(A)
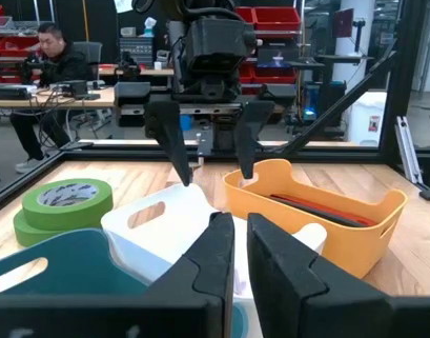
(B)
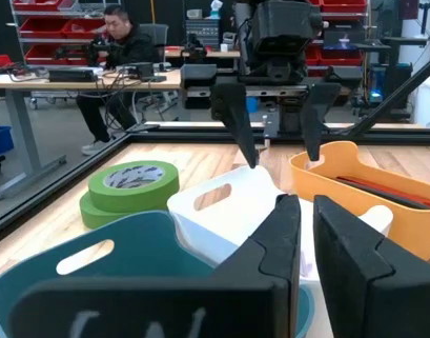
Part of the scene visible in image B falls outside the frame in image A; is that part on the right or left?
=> left
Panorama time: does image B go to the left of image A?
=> yes
